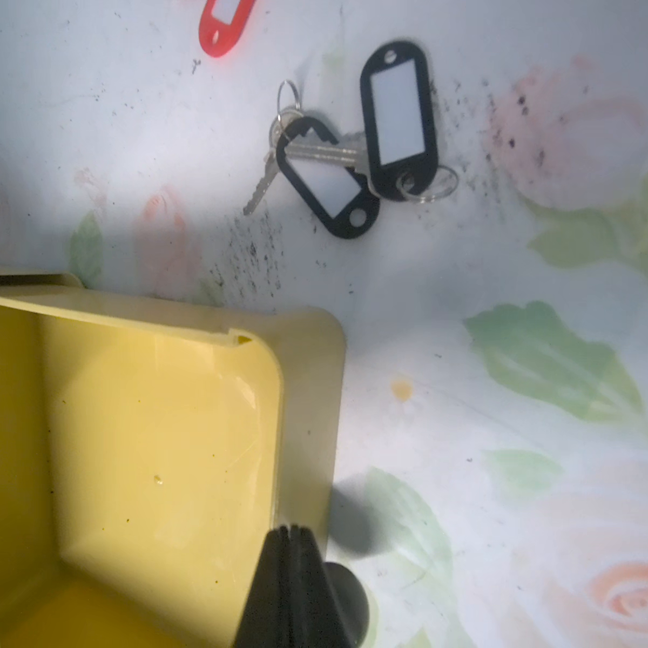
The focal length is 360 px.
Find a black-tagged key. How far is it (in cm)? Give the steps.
Location: (392, 84)
Edges: (364, 124), (433, 117)
Size in pixels = √((433 - 364)² + (124 - 117)²) = 69 px
Real size ≈ 2.3 cm
Distance from the camera = focal length · real size / size in pixels = 360 · 2.3 / 69 = 12.0 cm
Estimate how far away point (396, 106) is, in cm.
12.5
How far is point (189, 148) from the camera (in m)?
0.169
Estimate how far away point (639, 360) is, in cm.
10.6
